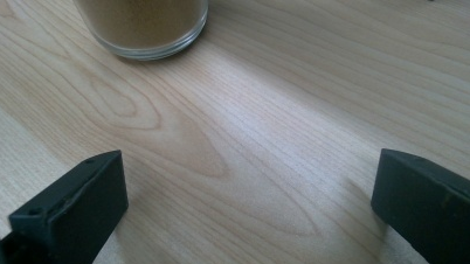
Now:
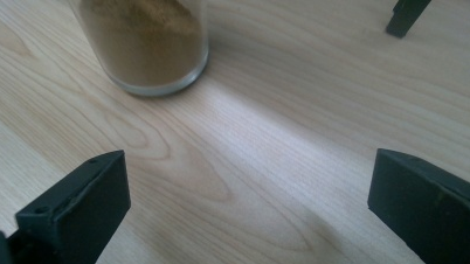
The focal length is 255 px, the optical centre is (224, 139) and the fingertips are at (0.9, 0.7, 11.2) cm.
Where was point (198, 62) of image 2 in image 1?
[194, 23]
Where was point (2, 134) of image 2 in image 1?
out of view
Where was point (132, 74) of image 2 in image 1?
[121, 35]
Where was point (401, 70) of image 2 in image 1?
[431, 36]
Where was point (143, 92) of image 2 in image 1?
[133, 56]
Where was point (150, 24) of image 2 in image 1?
out of view
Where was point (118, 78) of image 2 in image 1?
[106, 40]
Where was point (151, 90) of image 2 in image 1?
[141, 53]
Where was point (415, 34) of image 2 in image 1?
out of view
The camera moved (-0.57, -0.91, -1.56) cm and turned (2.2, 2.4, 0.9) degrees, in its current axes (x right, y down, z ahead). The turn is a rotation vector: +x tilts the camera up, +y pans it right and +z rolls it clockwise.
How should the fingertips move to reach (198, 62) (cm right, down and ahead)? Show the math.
Match in image 1: (194, 23)
Lens distortion: small
Corrected for the turn = (194, 23) rotated by (-2.2, -2.4, -0.9) degrees = (182, 35)
Parallax in y = 35 - 62 = -27 px
Pixels from centre = 35 - 139 = -104 px
Depth = (focal length * move down - pixels from centre * move ahead) / parallax = (255 * (-0.91) - (-104) * (-1.56)) / (-27) = (-232.05 - 162.24) / (-27) = -394.29 / (-27) = 14.6 cm
Right of the camera = (x - centre x) * depth / focal length = (198 - 224) * 14.6 / 255 = -1.5 cm
Down from the camera = (y - centre y) * depth / focal length = (62 - 139) * 14.6 / 255 = -4.4 cm
From the fingertips = (right, down, depth) - fingertips = (-1.5, -4.4, 14.6) - (0.9, 0.7, 11.2) = (-2.4, -5.1, 3.4) cm
Between the fingers? no
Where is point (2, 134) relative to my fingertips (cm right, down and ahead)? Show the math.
Match in image 1: out of view, so can't triangulate
Estimated depth: about 12.5 cm
Right of the camera = (x - centre x) * depth / focal length = (2 - 224) * 12.5 / 255 = -10.9 cm
Down from the camera = (y - centre y) * depth / focal length = (134 - 139) * 12.5 / 255 = -0.2 cm
From the fingertips = (right, down, depth) - fingertips = (-10.9, -0.2, 12.5) - (0.9, 0.7, 11.2) = (-11.8, -0.9, 1.3) cm
Between the fingers? no
